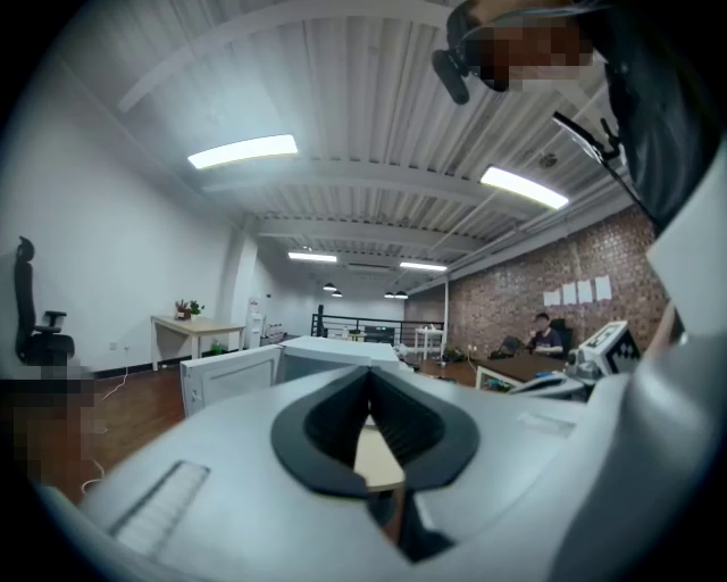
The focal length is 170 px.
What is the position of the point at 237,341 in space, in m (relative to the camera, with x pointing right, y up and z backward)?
(-2.587, -1.165, -2.932)

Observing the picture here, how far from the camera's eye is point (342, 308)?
222.94 inches

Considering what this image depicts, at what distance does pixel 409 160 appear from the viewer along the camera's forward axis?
177.1cm

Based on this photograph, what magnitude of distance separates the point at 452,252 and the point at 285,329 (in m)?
5.67

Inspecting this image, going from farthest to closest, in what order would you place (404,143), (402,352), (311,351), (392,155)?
(402,352) → (392,155) → (404,143) → (311,351)

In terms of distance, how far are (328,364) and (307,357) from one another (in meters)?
0.08

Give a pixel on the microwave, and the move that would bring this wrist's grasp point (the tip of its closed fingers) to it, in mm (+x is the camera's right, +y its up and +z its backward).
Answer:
[329,355], offset (-133, -196, -461)

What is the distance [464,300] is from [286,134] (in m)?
5.02

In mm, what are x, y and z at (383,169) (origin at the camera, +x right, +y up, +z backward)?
(214, 1379, -1848)

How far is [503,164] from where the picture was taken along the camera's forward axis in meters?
1.48

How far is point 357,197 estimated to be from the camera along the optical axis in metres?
2.60

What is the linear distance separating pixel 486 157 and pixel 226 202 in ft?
13.48

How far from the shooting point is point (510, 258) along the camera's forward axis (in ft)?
9.37

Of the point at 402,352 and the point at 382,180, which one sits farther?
the point at 402,352

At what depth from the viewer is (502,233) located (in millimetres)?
3051

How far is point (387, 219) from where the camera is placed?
3.20 metres

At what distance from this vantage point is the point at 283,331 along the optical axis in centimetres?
524.8

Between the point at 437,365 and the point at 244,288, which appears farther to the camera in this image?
the point at 437,365
